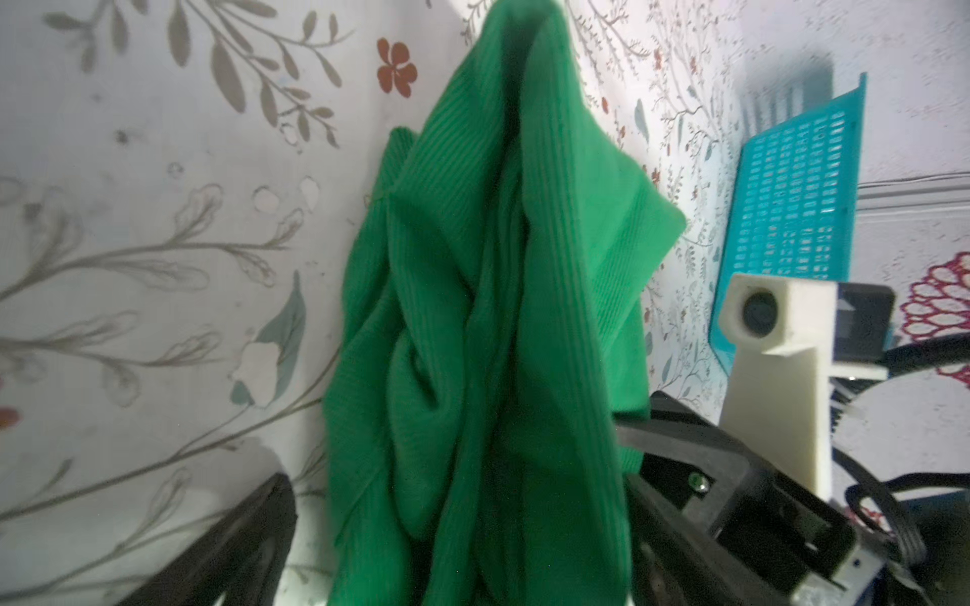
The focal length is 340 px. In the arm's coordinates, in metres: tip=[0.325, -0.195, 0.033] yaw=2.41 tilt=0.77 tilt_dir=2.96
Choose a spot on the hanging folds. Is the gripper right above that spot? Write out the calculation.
Hanging folds: at (473, 314)
Going straight down, the gripper lands at: (456, 496)
Offset right in the picture ≈ 0.007 m
Offset up in the picture ≈ 0.046 m
Picture right, in the arm's axes = (cos(yaw), sin(yaw)) = (cos(2.41), sin(2.41)) = (-0.744, 0.668)
Picture up, in the arm's axes = (-sin(yaw), cos(yaw)) = (-0.668, -0.744)
Move = offset right · picture right + offset up · picture up = 0.007 · (-0.744, 0.668) + 0.046 · (-0.668, -0.744) = (-0.036, -0.030) m
Target = tip + move = (0.325, -0.195) + (-0.036, -0.030) = (0.289, -0.225) m
Distance to move = √((-0.036)² + (-0.030)²) = 0.047 m
Lined up (within 0.02 m)? 0.047 ≥ 0.02, so no
